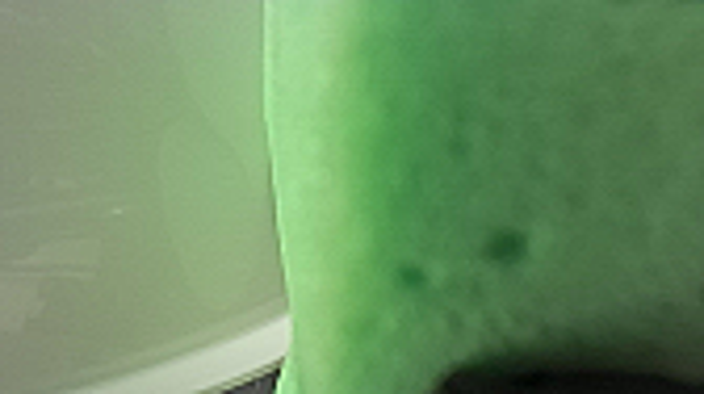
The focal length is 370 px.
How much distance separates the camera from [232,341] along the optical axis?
0.163m
